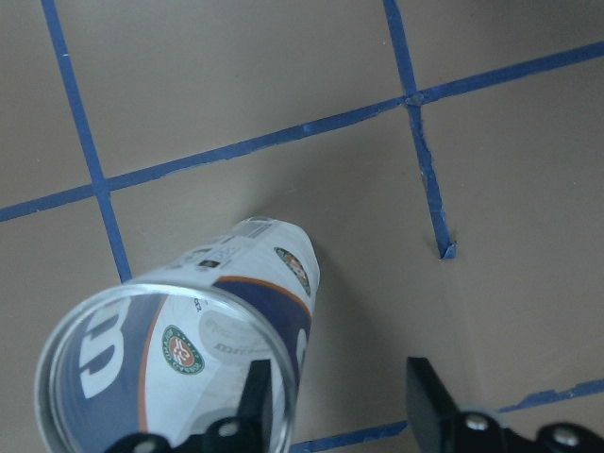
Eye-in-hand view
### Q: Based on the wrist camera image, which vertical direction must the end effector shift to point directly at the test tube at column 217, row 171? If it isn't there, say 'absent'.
absent

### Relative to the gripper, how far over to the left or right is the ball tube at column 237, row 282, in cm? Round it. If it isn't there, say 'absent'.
Left by 4cm.

